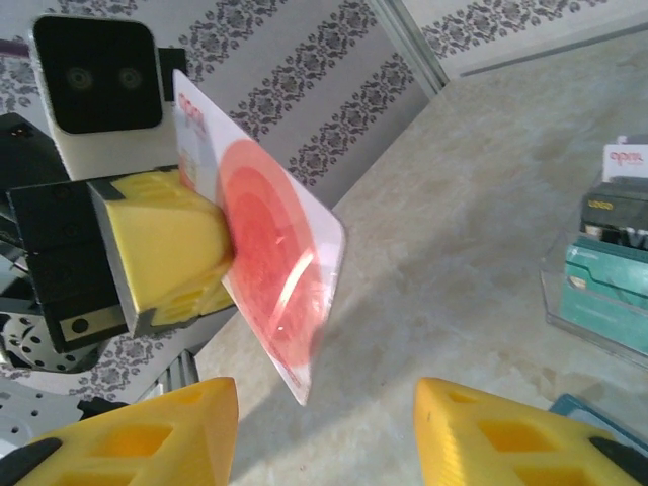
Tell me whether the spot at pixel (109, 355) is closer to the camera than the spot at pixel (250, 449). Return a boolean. False
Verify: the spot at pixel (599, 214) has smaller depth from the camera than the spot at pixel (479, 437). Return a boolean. False
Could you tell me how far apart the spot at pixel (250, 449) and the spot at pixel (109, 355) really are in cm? Approx. 39.8 cm.
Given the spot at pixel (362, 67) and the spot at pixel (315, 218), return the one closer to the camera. The spot at pixel (315, 218).
